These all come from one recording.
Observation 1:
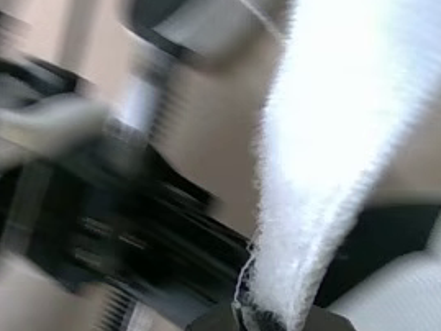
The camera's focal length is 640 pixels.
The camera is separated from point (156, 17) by 246 millimeters.
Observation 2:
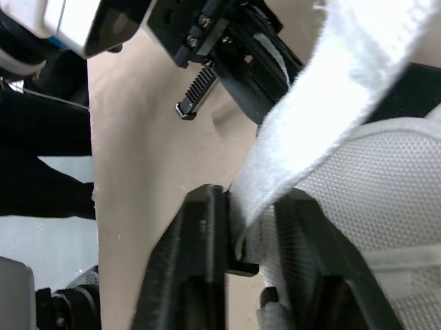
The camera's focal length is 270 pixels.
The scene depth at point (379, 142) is 98 millimeters.
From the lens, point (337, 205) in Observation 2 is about 98 millimeters away.
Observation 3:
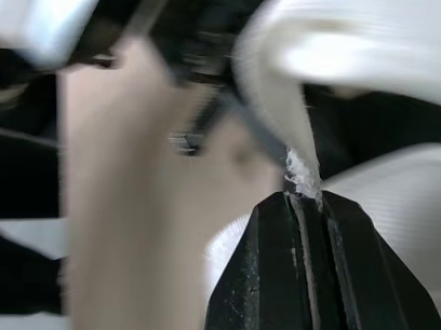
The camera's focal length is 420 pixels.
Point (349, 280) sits 62 millimeters from the camera.
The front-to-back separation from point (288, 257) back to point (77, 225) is 218 millimeters.
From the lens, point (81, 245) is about 272 millimeters away.
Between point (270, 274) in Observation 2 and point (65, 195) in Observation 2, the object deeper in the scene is point (65, 195) in Observation 2.
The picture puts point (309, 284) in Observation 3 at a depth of 62 millimeters.
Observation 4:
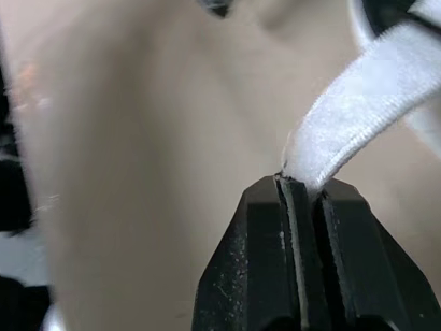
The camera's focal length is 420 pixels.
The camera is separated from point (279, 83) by 157 millimeters.
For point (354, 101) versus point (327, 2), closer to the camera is point (354, 101).
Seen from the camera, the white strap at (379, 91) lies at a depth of 72 millimeters.
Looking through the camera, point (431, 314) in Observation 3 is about 59 millimeters away.
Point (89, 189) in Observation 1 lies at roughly 163 millimeters from the camera.
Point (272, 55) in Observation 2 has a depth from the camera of 120 millimeters.
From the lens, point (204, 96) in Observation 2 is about 162 millimeters away.
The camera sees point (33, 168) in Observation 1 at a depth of 159 millimeters.
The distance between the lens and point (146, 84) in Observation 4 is 199 millimeters.
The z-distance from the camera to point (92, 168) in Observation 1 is 167 millimeters.
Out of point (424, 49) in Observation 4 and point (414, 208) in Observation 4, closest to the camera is point (424, 49) in Observation 4.
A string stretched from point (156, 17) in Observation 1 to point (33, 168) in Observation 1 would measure 105 millimeters.
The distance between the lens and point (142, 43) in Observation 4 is 212 millimeters.
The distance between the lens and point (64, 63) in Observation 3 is 118 millimeters.
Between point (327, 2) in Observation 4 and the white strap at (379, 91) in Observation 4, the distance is 99 millimeters.
